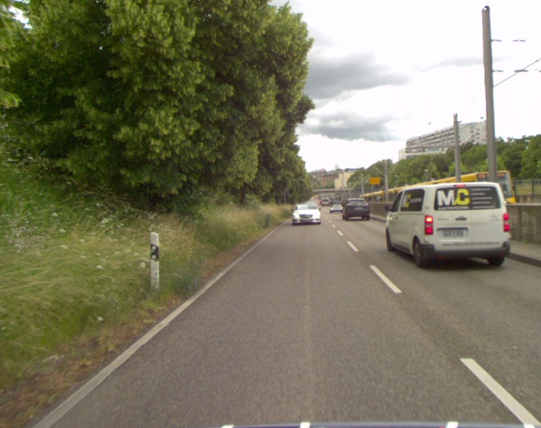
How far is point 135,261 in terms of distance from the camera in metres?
7.86

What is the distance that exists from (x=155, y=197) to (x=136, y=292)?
7695 mm

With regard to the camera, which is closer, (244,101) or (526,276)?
(526,276)

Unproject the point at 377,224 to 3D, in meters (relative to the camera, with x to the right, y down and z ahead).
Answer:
(7.01, 0.63, 27.46)

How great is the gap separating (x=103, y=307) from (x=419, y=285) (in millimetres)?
5438

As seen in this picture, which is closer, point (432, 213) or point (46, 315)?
point (46, 315)

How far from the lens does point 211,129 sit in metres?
13.3

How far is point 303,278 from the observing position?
9.50m

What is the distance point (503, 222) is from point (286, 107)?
381 inches

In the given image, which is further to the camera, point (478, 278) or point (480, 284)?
point (478, 278)

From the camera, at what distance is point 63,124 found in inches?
535

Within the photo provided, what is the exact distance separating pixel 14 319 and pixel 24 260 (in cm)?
210

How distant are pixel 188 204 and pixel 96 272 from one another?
27.7 ft

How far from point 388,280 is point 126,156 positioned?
751 centimetres

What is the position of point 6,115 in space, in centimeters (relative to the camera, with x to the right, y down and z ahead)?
(-264, -100, 466)

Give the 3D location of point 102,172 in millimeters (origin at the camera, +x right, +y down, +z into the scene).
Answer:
(-4148, -1050, 11376)

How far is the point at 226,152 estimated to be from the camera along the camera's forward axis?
13.9 metres

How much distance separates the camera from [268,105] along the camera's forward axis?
498 inches

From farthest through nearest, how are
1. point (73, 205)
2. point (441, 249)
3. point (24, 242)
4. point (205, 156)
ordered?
point (205, 156) → point (73, 205) → point (24, 242) → point (441, 249)

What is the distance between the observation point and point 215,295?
27.0 ft

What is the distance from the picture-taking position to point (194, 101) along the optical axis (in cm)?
1183

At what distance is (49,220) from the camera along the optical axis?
377 inches

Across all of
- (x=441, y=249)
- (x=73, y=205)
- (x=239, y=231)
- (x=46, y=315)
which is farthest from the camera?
(x=239, y=231)
